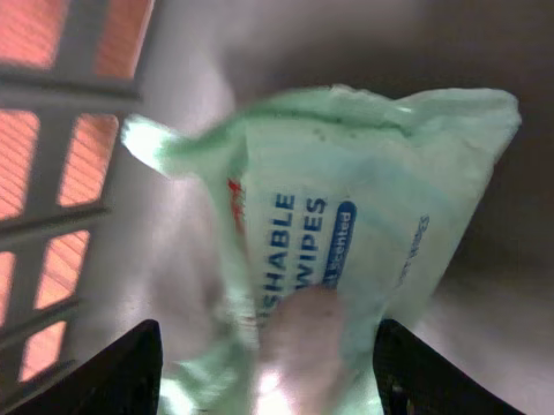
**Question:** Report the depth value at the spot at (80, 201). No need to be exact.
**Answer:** 11cm

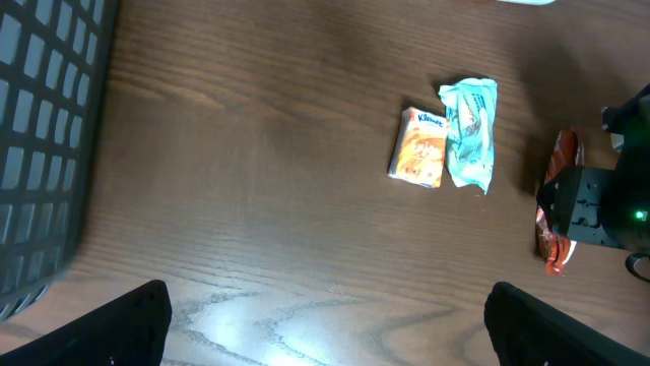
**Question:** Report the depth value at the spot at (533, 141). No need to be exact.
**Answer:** 39cm

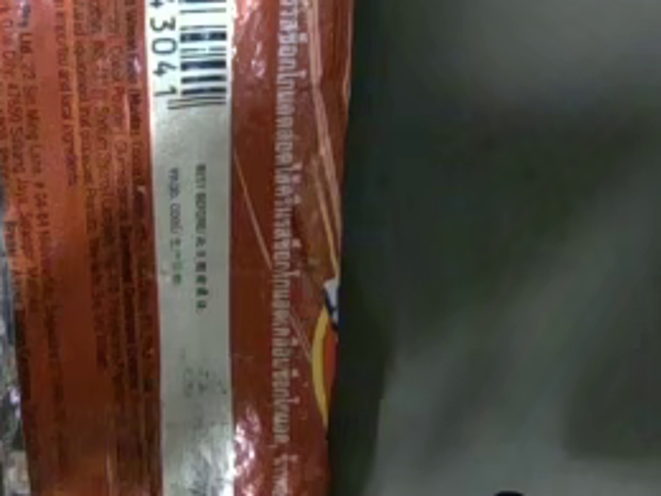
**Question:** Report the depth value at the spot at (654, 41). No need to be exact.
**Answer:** 10cm

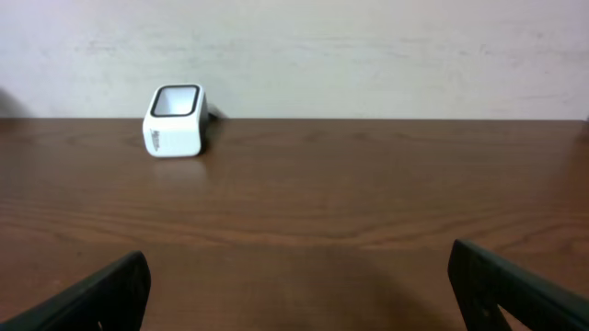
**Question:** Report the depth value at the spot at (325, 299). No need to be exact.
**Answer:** 26cm

